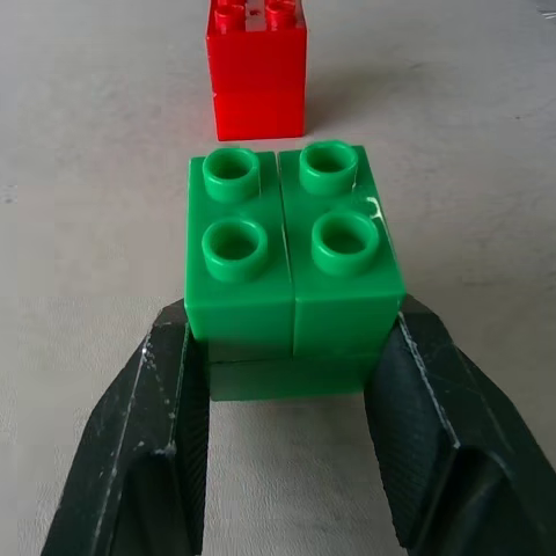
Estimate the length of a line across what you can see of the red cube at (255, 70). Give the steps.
Physical size ~ 3.2 cm
Endpoints: (210, 70), (305, 70)
Size in the image = 305 - 210 = 95 px
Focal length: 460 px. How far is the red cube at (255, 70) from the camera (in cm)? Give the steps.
Depth = focal length * physical size / size in the image = 460 * 3.2 / 95 = 15.5 cm
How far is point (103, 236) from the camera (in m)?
0.14
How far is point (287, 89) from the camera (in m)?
0.16
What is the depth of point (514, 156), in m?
0.15
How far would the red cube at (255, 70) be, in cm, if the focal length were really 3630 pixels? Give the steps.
Depth = focal length * physical size / size in the image = 3630 * 3.2 / 95 = 122.3 cm
